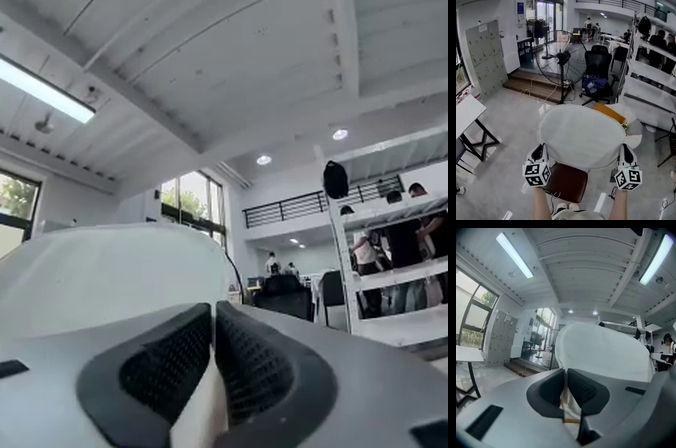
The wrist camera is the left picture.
In camera coordinates, the surface at column 293, row 285 has a depth of 1.92 meters.
In camera coordinates, the surface at column 217, row 143 has a depth of 2.58 meters.
Looking through the camera, the surface at column 143, row 50 is about 1.34 meters away.
Taking depth into account, the surface at column 293, row 285 and the surface at column 180, row 140 are 2.00 meters apart.
The Euclidean distance from the surface at column 143, row 50 to the surface at column 217, row 143 measures 1.44 meters.
The z-distance from the camera to the surface at column 168, row 130 is 2.12 meters.
In camera coordinates, the surface at column 166, row 104 has a depth of 2.00 meters.
